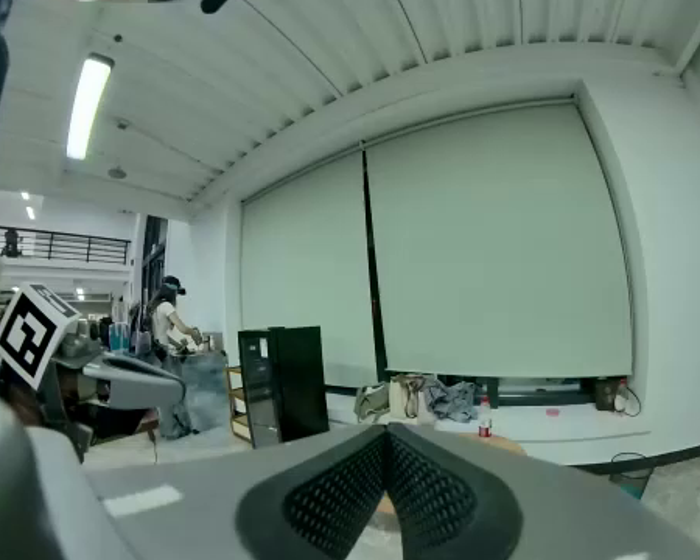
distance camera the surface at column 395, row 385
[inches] Approx. 55.5 in
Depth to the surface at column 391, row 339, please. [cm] Approx. 170.7 cm
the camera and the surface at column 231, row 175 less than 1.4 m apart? No
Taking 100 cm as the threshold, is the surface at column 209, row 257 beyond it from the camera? Yes
